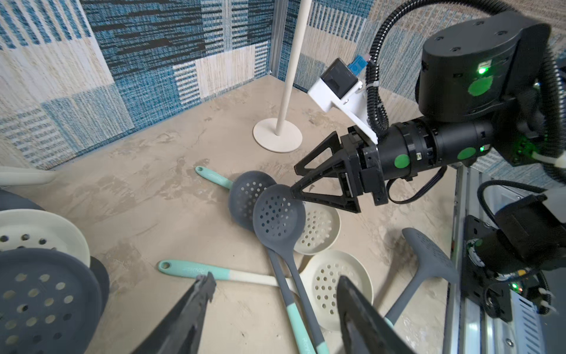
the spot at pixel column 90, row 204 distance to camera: 35.8 centimeters.
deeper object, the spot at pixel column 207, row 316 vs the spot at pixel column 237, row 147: The spot at pixel column 237, row 147.
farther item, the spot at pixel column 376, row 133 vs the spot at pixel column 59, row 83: The spot at pixel column 59, row 83.
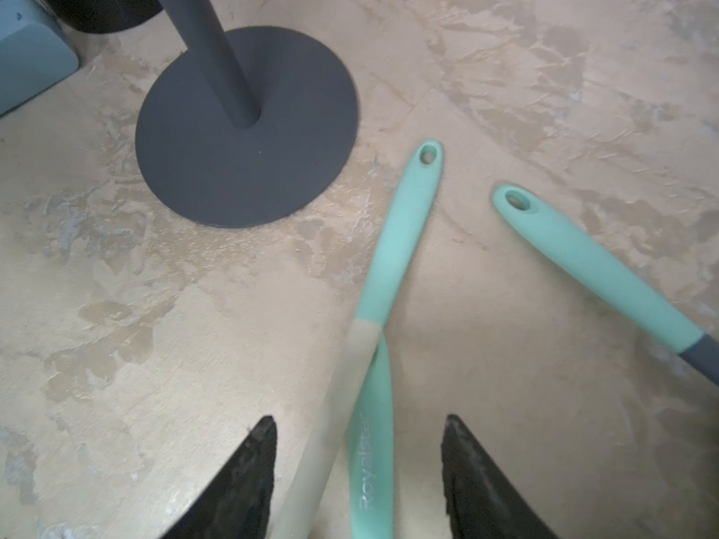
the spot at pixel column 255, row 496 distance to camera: 7.8 centimeters.
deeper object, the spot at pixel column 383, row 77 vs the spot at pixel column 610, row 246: The spot at pixel column 383, row 77.
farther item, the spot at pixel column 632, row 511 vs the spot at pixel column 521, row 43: The spot at pixel column 521, row 43.
